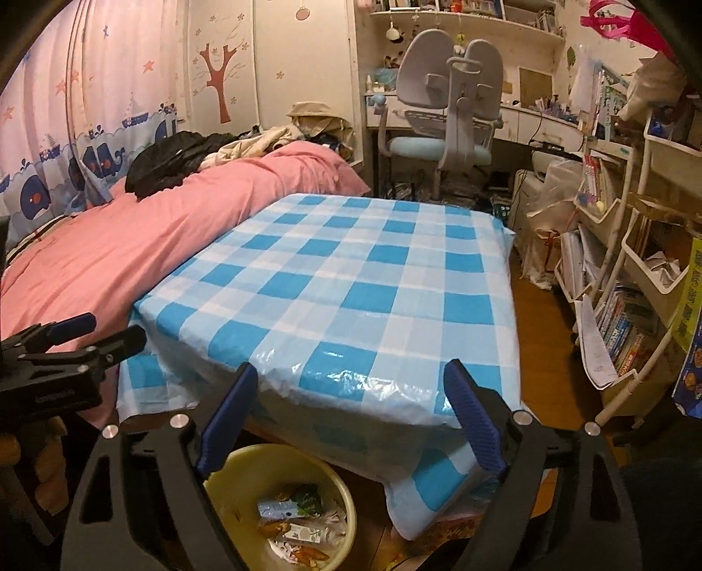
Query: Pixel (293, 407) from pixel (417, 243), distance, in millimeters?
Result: Around 310mm.
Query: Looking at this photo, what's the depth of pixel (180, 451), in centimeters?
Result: Estimated at 5.4cm.
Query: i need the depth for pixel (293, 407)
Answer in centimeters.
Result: Somewhere near 23.1cm.
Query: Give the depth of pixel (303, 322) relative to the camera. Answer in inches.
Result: About 11.0in from the camera.
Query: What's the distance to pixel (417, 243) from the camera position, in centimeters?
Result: That's 42.1cm.
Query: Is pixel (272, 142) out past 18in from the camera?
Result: Yes
